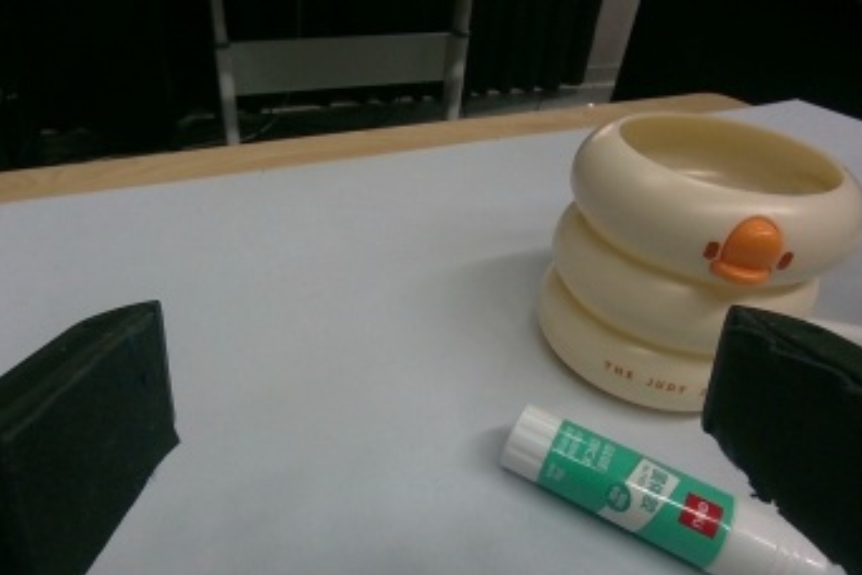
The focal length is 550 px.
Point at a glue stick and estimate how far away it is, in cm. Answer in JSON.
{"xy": [714, 528], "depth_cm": 16.8}
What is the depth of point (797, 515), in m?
0.074
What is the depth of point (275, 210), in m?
0.349
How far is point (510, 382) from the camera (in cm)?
24.2
